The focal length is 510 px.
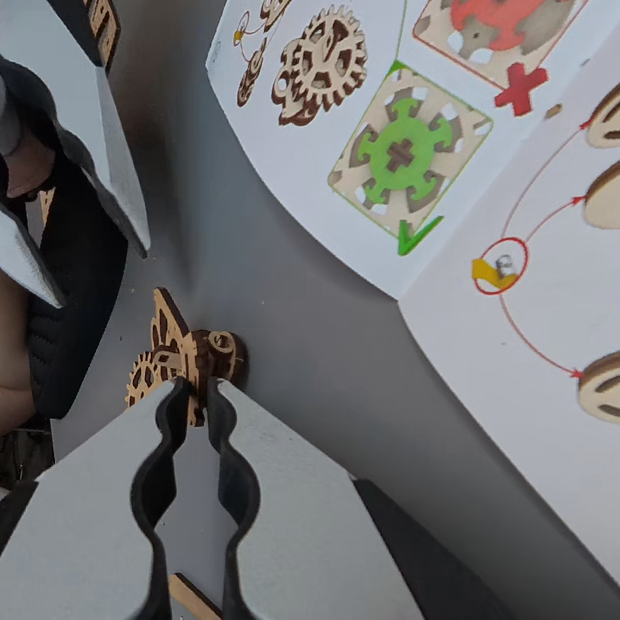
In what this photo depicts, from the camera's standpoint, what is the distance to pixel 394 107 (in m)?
0.12

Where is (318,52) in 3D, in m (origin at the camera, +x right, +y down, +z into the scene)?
(-0.001, -0.056, 0.139)

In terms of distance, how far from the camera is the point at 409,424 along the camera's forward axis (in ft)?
0.38

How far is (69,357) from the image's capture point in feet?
0.97

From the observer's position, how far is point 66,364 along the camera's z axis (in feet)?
0.98

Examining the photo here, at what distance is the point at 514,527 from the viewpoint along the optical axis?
0.10 meters

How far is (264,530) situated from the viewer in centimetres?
7.9

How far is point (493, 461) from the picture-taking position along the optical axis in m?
0.10

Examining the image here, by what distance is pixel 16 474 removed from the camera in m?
2.62

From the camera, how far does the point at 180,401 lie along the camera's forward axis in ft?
0.39
